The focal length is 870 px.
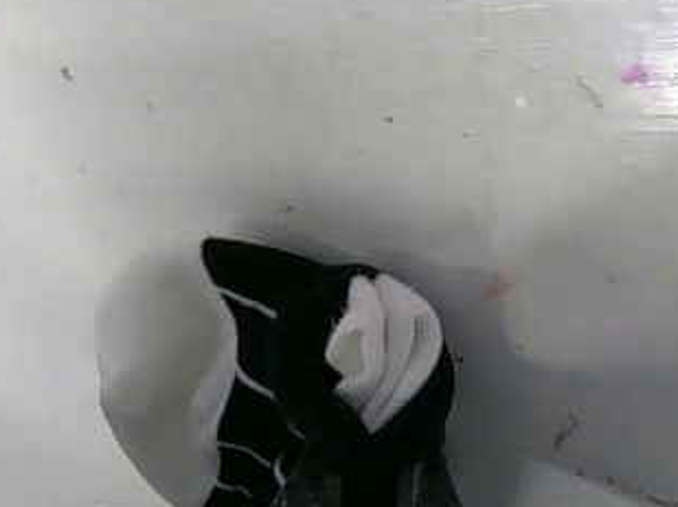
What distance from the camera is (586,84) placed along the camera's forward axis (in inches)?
4.28

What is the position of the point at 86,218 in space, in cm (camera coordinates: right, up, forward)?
(-5.9, 0.8, 20.9)

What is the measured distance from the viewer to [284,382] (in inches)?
5.50

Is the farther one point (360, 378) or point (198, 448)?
point (198, 448)

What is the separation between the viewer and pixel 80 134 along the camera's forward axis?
0.193 meters

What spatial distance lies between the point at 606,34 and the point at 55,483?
0.279 meters

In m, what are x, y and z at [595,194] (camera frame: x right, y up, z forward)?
(0.034, 0.008, 0.115)

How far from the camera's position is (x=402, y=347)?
5.37 inches

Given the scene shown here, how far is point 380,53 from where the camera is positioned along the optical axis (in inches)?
5.07

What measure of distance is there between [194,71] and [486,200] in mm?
61

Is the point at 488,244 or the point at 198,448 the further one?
the point at 198,448

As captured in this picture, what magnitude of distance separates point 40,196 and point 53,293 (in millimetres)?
33

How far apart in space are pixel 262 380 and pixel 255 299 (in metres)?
0.018

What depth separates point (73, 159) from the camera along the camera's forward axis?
200mm

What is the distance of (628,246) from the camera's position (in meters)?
0.115

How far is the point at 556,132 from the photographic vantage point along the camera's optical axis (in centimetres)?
11.5

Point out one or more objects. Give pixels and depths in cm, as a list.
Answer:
- white rolled core (389, 350): 13.7 cm
